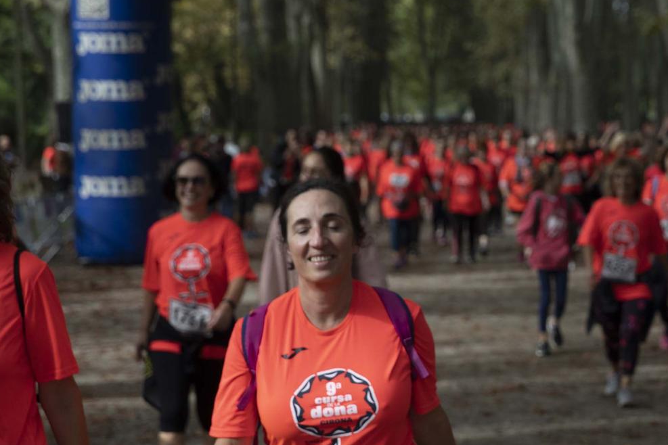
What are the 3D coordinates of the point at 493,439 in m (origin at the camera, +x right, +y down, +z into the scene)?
(1.06, 1.44, 10.50)

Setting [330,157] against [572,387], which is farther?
[572,387]

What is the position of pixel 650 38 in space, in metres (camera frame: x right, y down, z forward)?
(12.07, -7.03, 60.39)

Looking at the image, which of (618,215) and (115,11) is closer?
(618,215)

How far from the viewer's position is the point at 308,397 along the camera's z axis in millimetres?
4184

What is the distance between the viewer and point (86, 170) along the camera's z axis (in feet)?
67.5

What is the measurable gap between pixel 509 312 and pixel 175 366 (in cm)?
936

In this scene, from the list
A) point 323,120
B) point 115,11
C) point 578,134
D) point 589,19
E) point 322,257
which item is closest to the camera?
point 322,257

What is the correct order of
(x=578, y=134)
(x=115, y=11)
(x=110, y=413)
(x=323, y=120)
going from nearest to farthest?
(x=110, y=413)
(x=115, y=11)
(x=578, y=134)
(x=323, y=120)

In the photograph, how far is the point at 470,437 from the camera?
10556mm

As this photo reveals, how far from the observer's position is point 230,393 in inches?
170

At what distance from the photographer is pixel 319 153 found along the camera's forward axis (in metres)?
7.20

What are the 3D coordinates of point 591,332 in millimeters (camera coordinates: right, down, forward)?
(2547, 1087, 15630)

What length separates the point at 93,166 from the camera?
808 inches

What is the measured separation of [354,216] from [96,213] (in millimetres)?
16356

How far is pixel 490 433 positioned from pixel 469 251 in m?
13.0

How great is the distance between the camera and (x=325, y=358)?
13.9ft

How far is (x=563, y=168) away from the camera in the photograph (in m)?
20.3

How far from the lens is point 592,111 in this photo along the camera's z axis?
42495mm

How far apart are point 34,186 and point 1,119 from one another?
35037mm

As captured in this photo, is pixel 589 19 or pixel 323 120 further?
pixel 323 120

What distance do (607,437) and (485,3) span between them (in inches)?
2129

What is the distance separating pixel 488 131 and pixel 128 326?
133 ft
